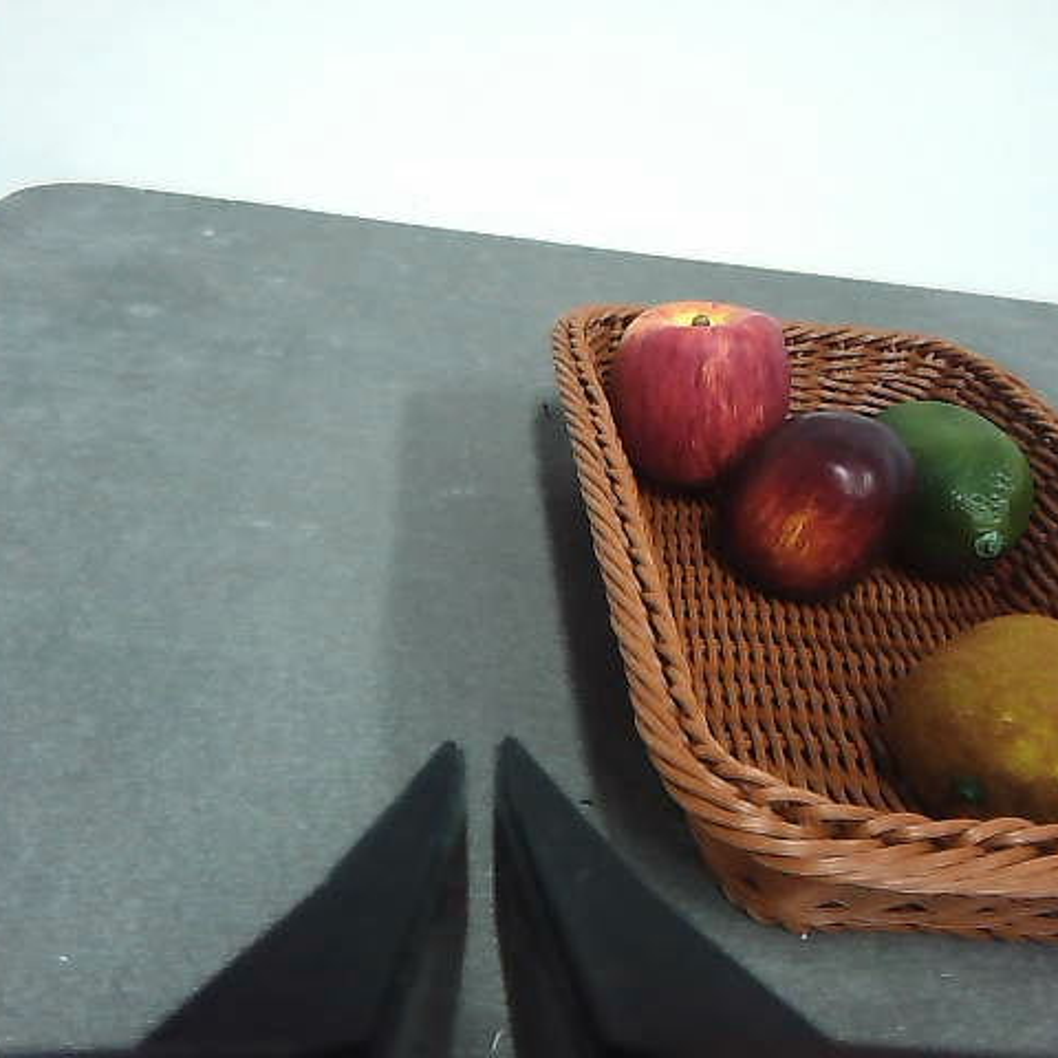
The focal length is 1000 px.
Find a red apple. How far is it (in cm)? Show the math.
Pixel: (697, 384)
Endpoints: (698, 303), (698, 483)
Size in pixels = 483 - 303 = 180 px
Physical size ≈ 7.2 cm
Depth = focal length × physical size / size in pixels = 1000 × 7.2 / 180 = 40.0 cm
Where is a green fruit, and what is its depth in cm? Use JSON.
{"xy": [973, 501], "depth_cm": 34.7}
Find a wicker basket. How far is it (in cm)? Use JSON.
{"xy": [761, 693], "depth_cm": 31.1}
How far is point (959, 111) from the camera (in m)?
0.681
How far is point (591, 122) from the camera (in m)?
0.685
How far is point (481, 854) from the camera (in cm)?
25.8
